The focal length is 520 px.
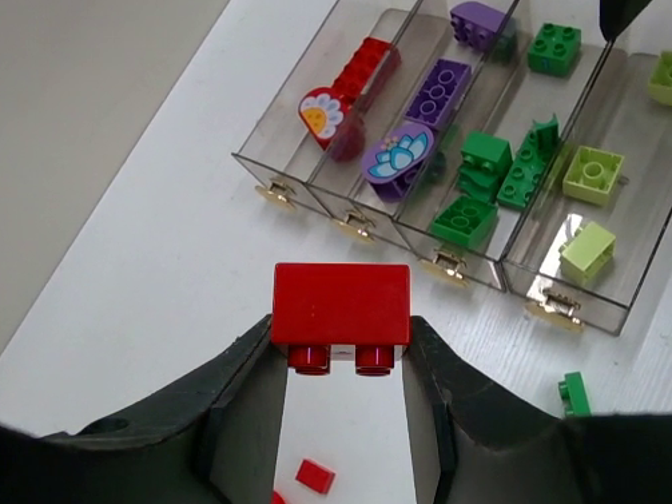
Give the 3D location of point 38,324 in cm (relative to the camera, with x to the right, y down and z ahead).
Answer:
(-30.4, 7.4, 54.4)

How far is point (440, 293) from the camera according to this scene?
1.290 ft

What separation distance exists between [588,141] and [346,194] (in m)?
0.20

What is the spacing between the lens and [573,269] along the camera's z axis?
1.113 feet

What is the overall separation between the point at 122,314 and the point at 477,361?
33.6cm

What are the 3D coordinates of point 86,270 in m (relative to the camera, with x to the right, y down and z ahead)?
(-0.256, 0.020, 0.548)

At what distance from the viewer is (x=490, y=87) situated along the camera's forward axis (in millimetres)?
439

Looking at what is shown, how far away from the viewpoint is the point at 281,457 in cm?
39.2

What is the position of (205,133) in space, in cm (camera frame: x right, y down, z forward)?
(-13.7, -12.4, 55.9)

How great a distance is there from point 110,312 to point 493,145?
384 millimetres

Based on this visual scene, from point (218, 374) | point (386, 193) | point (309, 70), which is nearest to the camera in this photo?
point (218, 374)

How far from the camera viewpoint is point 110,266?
21.12 inches

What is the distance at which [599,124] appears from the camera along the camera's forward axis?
395mm

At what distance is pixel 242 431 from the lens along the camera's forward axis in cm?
9.6

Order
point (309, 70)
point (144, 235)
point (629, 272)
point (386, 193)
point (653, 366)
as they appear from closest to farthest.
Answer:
1. point (653, 366)
2. point (629, 272)
3. point (386, 193)
4. point (309, 70)
5. point (144, 235)

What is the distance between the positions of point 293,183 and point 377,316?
31.3 centimetres

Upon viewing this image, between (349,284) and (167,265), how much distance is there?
422 mm

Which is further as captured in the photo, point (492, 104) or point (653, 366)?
point (492, 104)

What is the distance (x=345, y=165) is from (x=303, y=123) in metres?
0.07

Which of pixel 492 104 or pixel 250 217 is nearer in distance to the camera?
pixel 492 104

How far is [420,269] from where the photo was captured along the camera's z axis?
1.337 ft

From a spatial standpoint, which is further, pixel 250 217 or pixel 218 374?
pixel 250 217

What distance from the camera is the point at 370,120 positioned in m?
0.48
